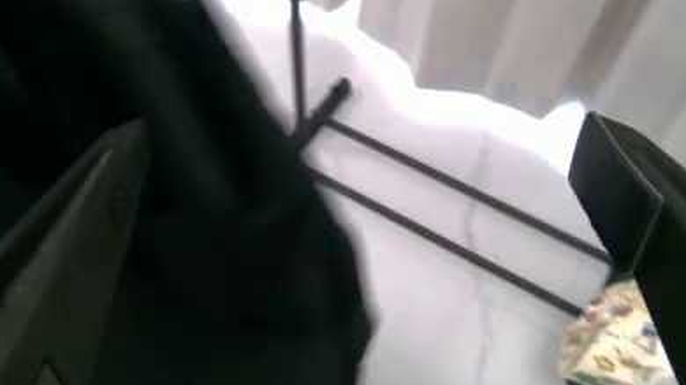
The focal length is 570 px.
> Range to the spot at (x=414, y=4)? Roughly is fine. Reply in plain English.
It's 1.4 m away.
> Tell me if the spot at (x=602, y=315) is farther away than the spot at (x=347, y=116). Return a boolean.
False
> Could you check if the spot at (x=507, y=239) is closer to the camera than 2 m? Return a boolean.
True
> What's the camera depth reading for the spot at (x=495, y=39)? Roughly is fine. Reply in plain English.
About 1.3 m.
> Measure the spot at (x=602, y=315) to the spot at (x=347, y=116), straight line. Roughly is fine. Reply in plain English.
approx 0.8 m
> How far is the spot at (x=489, y=261) from where the picture was taken? Roughly is fine. Reply in plain English.
Depth: 1.2 m.
> How far do you reckon the spot at (x=489, y=261) is from the spot at (x=532, y=148)? Roughly is fine. Reply in plain English.
roughly 0.3 m
